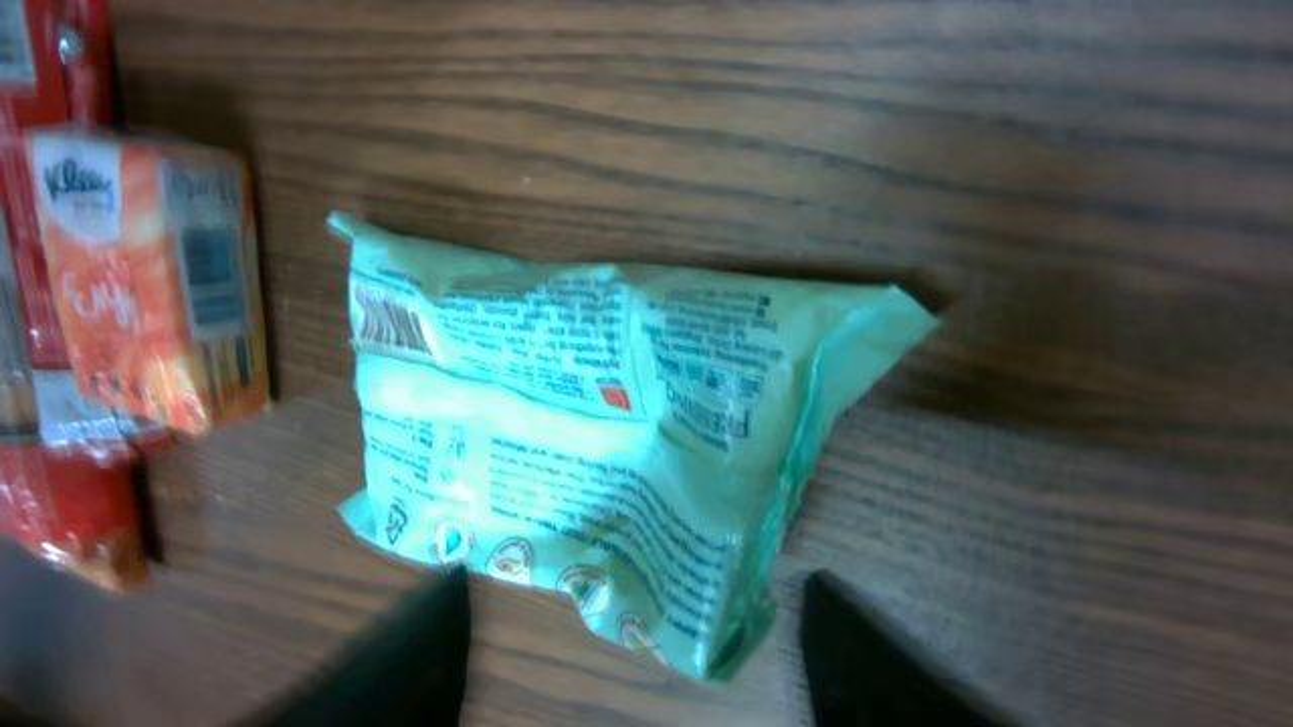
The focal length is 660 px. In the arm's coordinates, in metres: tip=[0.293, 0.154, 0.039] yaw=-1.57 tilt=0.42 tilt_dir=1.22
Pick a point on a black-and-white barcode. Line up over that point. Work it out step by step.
Black-and-white barcode: at (392, 324)
Spot straight below the gripper: (670, 555)
Offset right in the image ~ -0.069 m
Offset up in the image ~ 0.028 m
Image right, in the arm's axes = (cos(yaw), sin(yaw)) = (cos(-1.57), sin(-1.57)) = (0.001, -1.000)
Image up, in the arm's axes = (-sin(yaw), cos(yaw)) = (1.000, 0.001)
Move = offset right * image right + offset up * image up = -0.069 * (0.001, -1.000) + 0.028 * (1.000, 0.001) = (0.028, 0.069) m
Goal = tip + move = (0.293, 0.154) + (0.028, 0.069) = (0.321, 0.223) m
Length of the move = sqrt(0.028**2 + 0.069**2) = 0.074 m
Already lined up (within 0.02 m)? 0.074 >= 0.02, so no
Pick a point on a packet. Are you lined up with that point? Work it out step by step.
Packet: at (603, 402)
Spot straight below the gripper: (670, 555)
Offset right in the image ~ -0.017 m
Offset up in the image ~ 0.020 m
Image right, in the arm's axes = (cos(yaw), sin(yaw)) = (cos(-1.57), sin(-1.57)) = (0.001, -1.000)
Image up, in the arm's axes = (-sin(yaw), cos(yaw)) = (1.000, 0.001)
Move = offset right * image right + offset up * image up = -0.017 * (0.001, -1.000) + 0.020 * (1.000, 0.001) = (0.020, 0.017) m
Goal = tip + move = (0.293, 0.154) + (0.020, 0.017) = (0.313, 0.171) m
Length of the move = sqrt(0.020**2 + 0.017**2) = 0.026 m
Lined up (within 0.02 m)? 0.026 >= 0.02, so no
